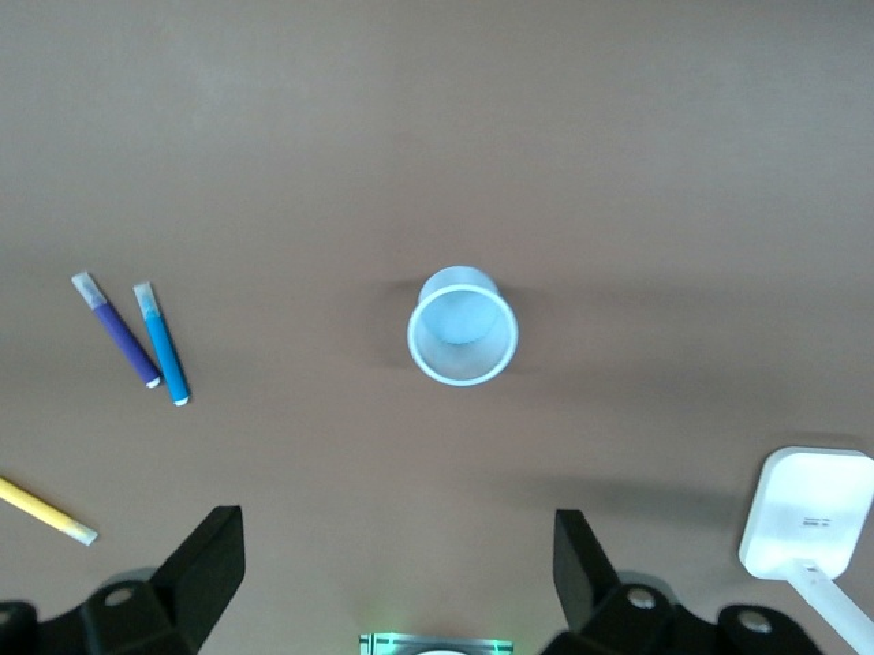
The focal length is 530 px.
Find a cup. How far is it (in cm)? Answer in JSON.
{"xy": [462, 330], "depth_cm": 54.0}
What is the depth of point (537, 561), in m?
0.630
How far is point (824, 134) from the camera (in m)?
0.481
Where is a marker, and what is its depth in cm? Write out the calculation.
Pixel: (119, 333)
Endpoints: (78, 274), (157, 385)
Size in pixels = sqrt((157 - 78)^2 + (385 - 274)^2) = 136 px
Real size: about 13.5 cm
Distance = focal length * real size / size in pixels = 530 * 13.5 / 136 = 52.6 cm
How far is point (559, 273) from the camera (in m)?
0.524
